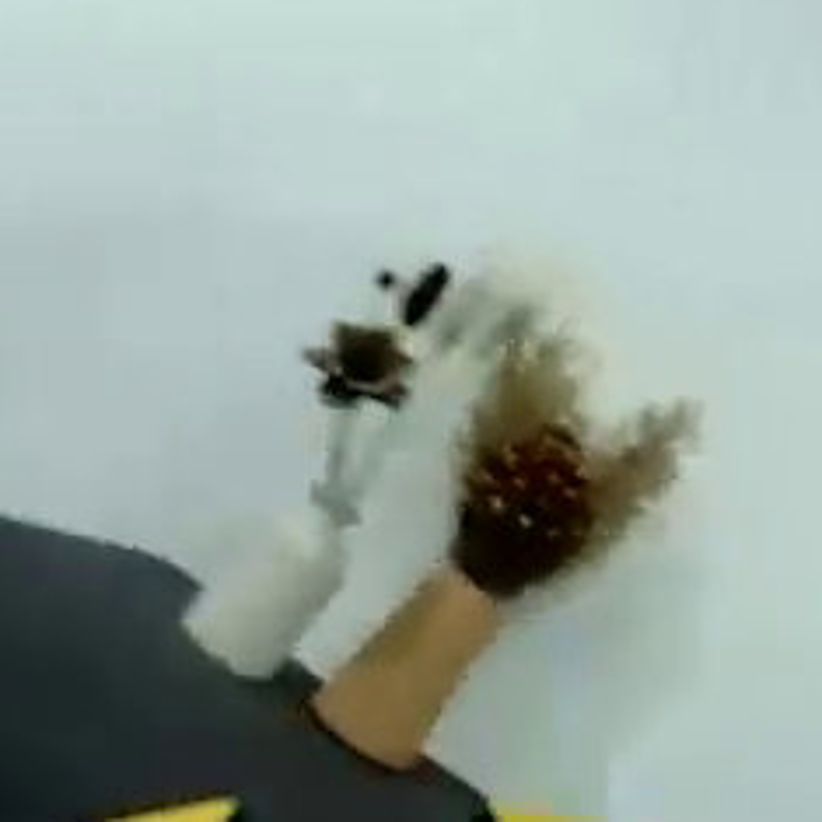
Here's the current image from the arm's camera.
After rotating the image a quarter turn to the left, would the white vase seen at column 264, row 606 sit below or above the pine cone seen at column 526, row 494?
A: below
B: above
A
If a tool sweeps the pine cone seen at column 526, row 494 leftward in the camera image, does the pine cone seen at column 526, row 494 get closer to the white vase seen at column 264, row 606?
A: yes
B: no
A
